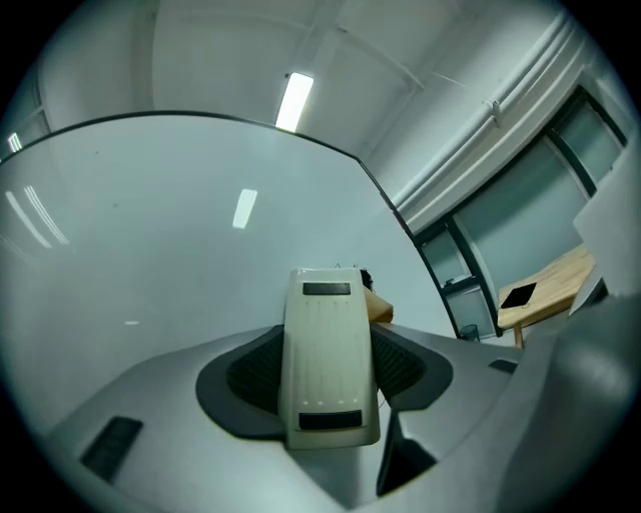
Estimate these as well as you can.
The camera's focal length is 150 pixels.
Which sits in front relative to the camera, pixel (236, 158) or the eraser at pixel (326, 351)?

The eraser at pixel (326, 351).

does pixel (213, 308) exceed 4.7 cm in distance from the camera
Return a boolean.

true

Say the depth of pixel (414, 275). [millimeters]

Looks like 230 mm.

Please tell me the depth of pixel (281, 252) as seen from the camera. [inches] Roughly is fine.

Looks like 5 in.

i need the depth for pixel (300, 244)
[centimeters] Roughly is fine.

Pixel (300, 244) sits about 14 cm away.

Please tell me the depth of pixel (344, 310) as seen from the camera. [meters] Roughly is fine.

Around 0.09 m.

